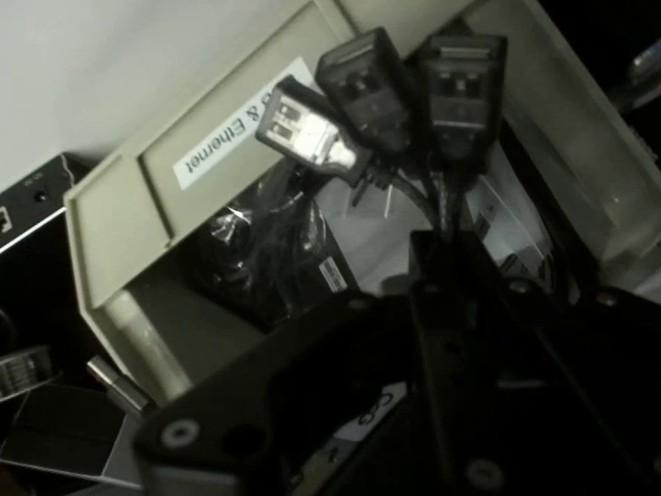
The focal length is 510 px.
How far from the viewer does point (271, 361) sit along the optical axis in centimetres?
9.8

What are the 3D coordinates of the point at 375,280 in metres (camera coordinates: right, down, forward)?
(0.029, 0.020, 0.318)

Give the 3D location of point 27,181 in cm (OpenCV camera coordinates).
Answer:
(-15.1, -3.3, 26.6)

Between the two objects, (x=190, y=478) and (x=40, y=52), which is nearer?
(x=190, y=478)

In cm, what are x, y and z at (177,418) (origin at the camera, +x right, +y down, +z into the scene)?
(-2.5, 2.8, 8.4)

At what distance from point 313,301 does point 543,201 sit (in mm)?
155

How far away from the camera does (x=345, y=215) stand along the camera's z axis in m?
0.293

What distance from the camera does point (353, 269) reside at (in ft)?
1.012

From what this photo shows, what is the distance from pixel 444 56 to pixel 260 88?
9.7cm

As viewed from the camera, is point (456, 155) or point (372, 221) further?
point (372, 221)

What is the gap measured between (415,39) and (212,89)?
0.288ft

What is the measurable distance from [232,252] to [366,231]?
8.1 cm

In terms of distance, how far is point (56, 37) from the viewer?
0.214 m

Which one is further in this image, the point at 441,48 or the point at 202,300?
the point at 202,300

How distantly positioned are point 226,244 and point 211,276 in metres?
0.018

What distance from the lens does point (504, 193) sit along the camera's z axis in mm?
307

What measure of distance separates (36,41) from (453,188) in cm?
17.8

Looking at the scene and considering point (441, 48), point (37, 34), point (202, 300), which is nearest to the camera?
point (441, 48)

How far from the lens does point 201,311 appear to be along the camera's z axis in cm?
25.7

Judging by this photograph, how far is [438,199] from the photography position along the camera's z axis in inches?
6.12

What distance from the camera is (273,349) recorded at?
0.101m

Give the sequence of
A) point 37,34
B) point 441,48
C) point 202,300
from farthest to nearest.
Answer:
point 202,300
point 37,34
point 441,48

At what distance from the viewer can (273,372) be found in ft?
0.310
